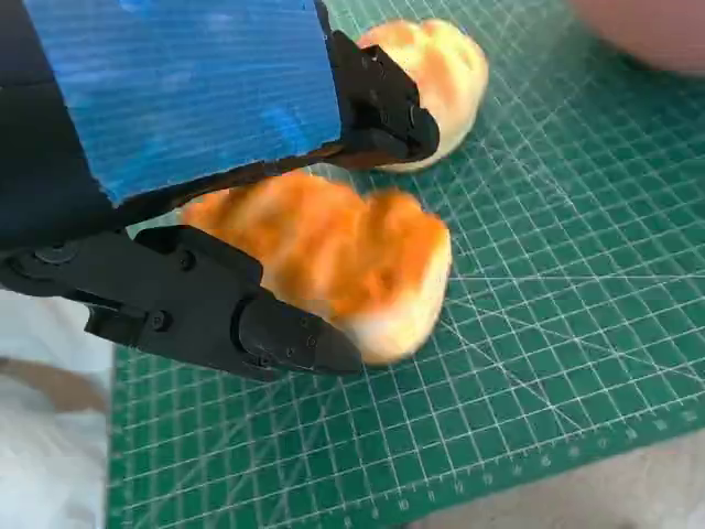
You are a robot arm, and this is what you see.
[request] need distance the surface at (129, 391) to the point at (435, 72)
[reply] 0.183 m
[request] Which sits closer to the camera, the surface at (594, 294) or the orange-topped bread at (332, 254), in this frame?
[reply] The orange-topped bread at (332, 254)
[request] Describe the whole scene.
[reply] A black gripper with a patch of blue tape reaches in from the left over a green cutting mat marked with white lines. Two bread-like items with browned, orange tops lie on the mat, one of them by the gripper's fingers. Part of a pinkish object shows in the top right corner, and a pale surface is visible beyond the mat.
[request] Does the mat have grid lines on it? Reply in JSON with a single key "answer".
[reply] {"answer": "yes"}
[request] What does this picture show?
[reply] A black robot gripper with blue tape on it is positioned over a bread-like item on a cutting mat, with another one nearby.
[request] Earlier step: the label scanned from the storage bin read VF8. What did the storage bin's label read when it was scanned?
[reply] The storage bin's label read VF8.
